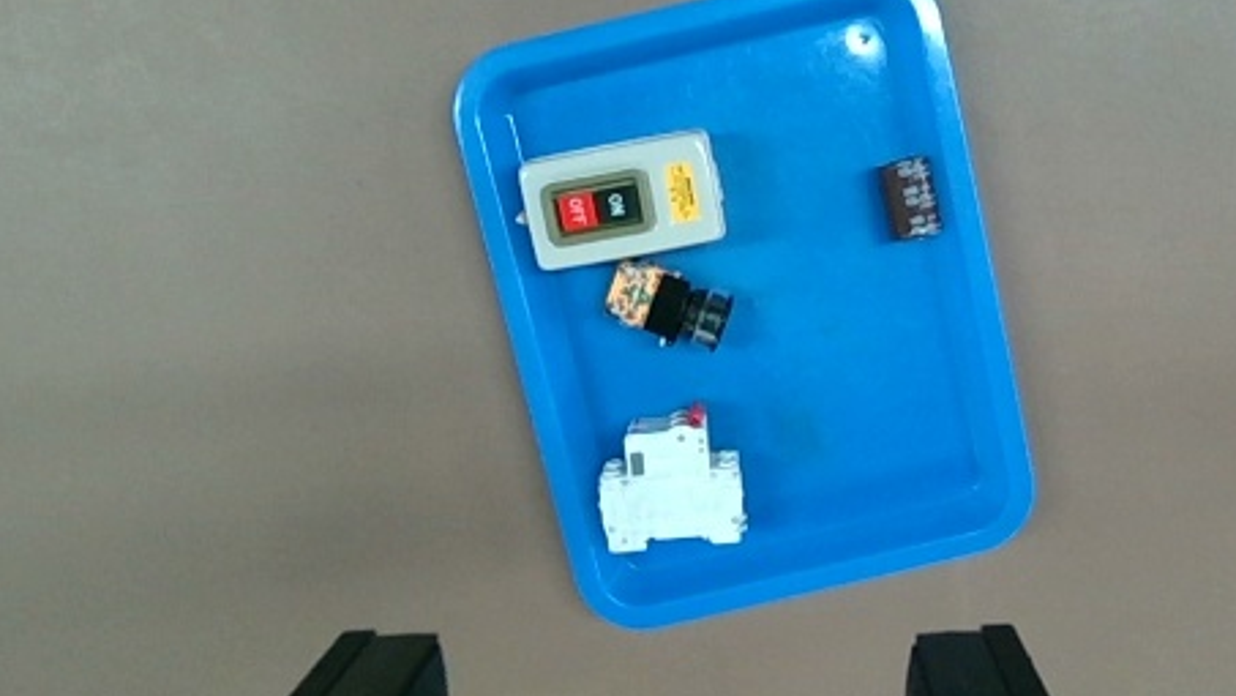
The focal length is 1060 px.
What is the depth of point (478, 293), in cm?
59.9
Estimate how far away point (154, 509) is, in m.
0.612
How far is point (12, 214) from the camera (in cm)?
58.5
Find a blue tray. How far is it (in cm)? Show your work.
Pixel: (860, 383)
Endpoints: (682, 7), (819, 589)
Apparent span = √((819 - 682)² + (589 - 7)²) = 598 px
Physical span ≈ 33.2 cm
Distance from the camera = focal length × physical span / apparent span = 1060 × 33.2 / 598 = 58.8 cm
